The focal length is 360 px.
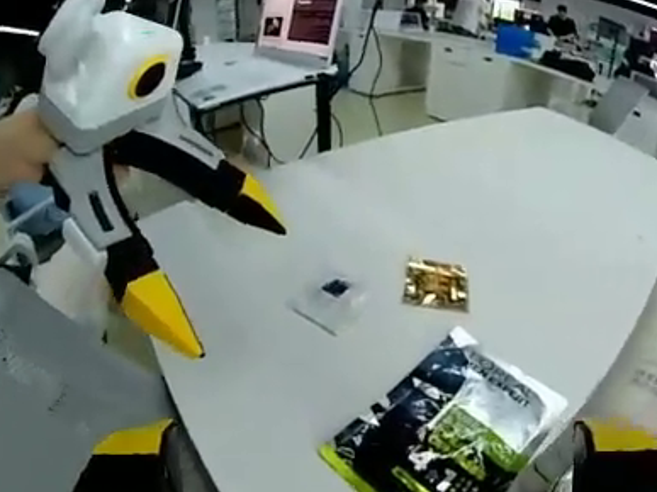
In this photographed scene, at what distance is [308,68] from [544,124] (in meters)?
0.62

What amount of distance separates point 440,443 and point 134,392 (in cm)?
24.1

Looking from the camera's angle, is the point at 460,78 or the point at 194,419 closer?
the point at 194,419

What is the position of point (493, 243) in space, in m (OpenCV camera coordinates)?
(0.191, -0.005, 0.390)

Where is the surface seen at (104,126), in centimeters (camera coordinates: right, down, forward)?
(-11.9, -6.4, 15.5)

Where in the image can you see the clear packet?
[331, 299]

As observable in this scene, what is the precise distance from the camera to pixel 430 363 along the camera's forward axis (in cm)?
26.7

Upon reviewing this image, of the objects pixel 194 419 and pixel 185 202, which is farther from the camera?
pixel 185 202

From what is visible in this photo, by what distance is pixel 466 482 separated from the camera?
0.18m

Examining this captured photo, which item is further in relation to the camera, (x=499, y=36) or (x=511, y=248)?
(x=499, y=36)

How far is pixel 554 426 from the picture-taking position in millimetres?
205

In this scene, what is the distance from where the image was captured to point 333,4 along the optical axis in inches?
21.14

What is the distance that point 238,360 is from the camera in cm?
28.6

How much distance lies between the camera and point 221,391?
0.861ft

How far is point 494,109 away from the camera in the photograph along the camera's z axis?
2.28 m

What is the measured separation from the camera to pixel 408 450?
211mm

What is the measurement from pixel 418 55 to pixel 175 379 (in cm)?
386.6

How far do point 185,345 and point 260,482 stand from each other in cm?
13.2

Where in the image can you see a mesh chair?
(26, 455)
